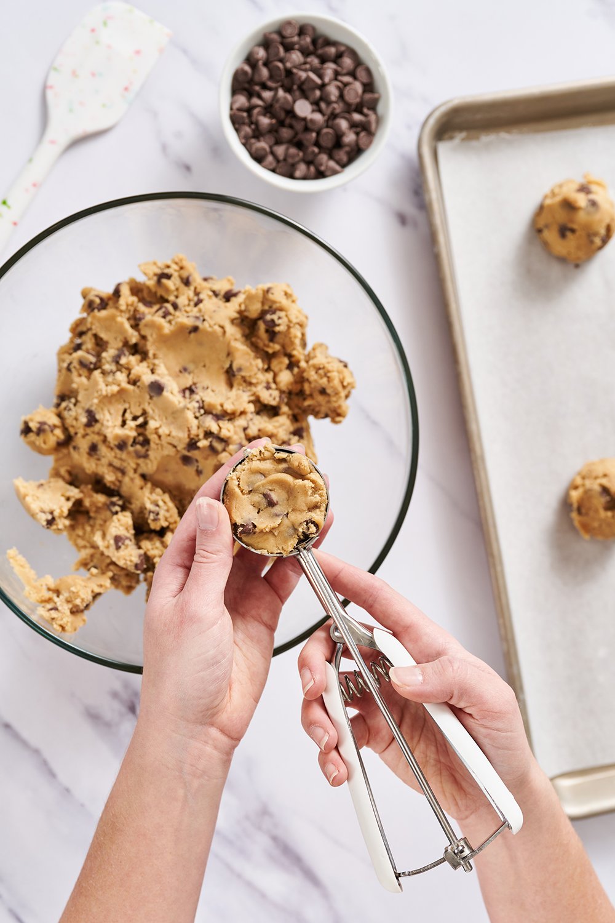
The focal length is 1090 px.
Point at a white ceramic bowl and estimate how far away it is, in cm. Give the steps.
Location: (378, 87)
Edge pixels: (310, 13), (312, 190)
Size in the image = sqrt((312 - 310)^2 + (190 - 13)^2) = 177 px
Physical size: about 9.6 cm
Depth = focal length * physical size / size in the image = 1090 * 9.6 / 177 = 59.1 cm
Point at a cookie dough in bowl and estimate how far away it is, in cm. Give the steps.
Location: (162, 418)
Edge pixels: (23, 581), (278, 282)
Size in the image = sqrt((278 - 23)^2 + (581 - 282)^2) = 393 px
Physical size: about 19.6 cm
Depth = focal length * physical size / size in the image = 1090 * 19.6 / 393 = 54.4 cm
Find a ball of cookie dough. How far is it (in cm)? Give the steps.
Location: (275, 500)
Edge pixels: (264, 445), (287, 554)
Size in the image = sqrt((287 - 264)^2 + (554 - 445)^2) = 111 px
Physical size: about 5.0 cm
Depth = focal length * physical size / size in the image = 1090 * 5.0 / 111 = 49.1 cm
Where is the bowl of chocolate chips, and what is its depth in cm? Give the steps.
Location: (306, 101)
Edge pixels: (277, 18), (334, 186)
Size in the image = sqrt((334 - 277)^2 + (186 - 18)^2) = 177 px
Physical size: about 9.6 cm
Depth = focal length * physical size / size in the image = 1090 * 9.6 / 177 = 59.1 cm
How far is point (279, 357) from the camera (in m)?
0.552
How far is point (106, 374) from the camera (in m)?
0.540
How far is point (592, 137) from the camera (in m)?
0.642
